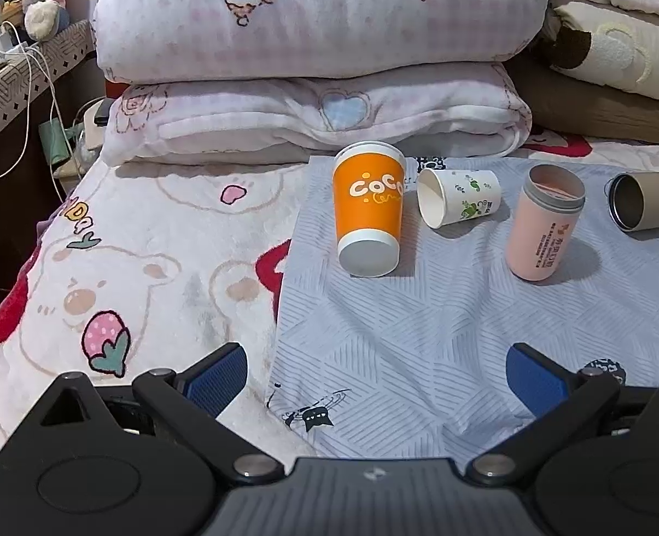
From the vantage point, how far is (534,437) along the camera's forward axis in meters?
0.07

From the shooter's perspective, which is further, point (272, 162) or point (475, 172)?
point (272, 162)

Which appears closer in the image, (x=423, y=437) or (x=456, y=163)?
(x=423, y=437)

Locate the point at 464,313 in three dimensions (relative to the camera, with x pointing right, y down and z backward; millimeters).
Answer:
(121, 42, -352)

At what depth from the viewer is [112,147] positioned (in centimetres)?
51.6

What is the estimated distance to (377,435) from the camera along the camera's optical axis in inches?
11.73

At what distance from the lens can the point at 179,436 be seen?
0.238 ft

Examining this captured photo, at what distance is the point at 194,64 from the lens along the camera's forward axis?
45.0cm

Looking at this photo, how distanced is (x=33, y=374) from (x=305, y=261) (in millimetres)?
335

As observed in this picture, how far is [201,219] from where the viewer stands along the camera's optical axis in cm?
50.1

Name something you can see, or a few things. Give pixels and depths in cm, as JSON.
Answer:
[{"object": "orange cup", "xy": [368, 209], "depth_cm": 38.8}, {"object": "small white paper cup", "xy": [459, 197], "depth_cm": 40.8}]

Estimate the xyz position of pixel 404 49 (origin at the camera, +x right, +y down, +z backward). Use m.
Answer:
(0.089, -0.271, -0.449)

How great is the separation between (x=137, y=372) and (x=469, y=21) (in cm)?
53.3

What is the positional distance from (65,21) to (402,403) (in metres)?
1.31

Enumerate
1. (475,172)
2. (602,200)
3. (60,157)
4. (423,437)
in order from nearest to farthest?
(423,437), (475,172), (602,200), (60,157)

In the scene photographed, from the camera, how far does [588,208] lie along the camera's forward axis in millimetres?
456

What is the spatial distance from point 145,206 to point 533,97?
2.055 ft

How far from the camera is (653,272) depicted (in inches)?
14.81
